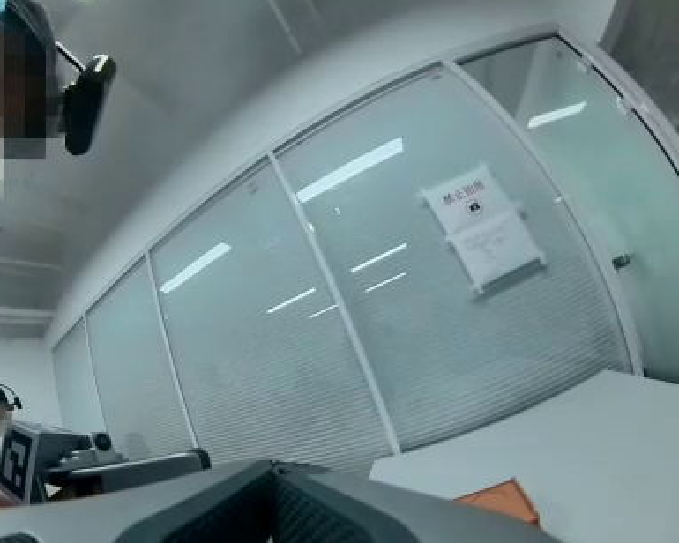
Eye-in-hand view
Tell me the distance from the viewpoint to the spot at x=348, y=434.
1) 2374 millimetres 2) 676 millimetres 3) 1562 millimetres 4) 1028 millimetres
4) 1028 millimetres
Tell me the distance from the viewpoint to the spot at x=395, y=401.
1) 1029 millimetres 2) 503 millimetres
1) 1029 millimetres
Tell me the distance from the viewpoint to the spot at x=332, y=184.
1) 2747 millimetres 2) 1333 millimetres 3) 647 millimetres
2) 1333 millimetres
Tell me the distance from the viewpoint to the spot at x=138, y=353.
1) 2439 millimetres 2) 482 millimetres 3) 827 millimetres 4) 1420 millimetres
4) 1420 millimetres
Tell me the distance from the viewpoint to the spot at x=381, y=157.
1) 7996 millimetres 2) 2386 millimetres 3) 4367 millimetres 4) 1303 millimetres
4) 1303 millimetres
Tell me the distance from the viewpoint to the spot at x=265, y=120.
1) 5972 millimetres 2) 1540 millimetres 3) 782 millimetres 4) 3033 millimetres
2) 1540 millimetres
